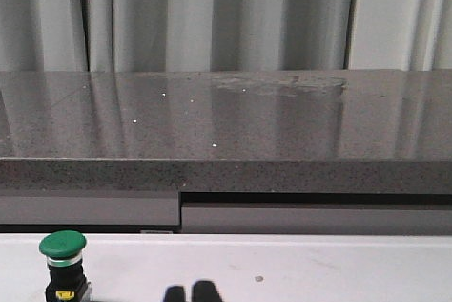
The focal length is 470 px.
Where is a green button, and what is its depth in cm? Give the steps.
Location: (65, 244)
Endpoints: (39, 244), (85, 244)
Size in the image = 85 - 39 = 46 px
Real size ~ 3.7 cm
Distance = focal length * real size / size in the image = 470 * 3.7 / 46 = 37.8 cm
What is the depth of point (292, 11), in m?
0.96
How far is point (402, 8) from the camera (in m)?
0.94
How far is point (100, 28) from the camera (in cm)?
95.7
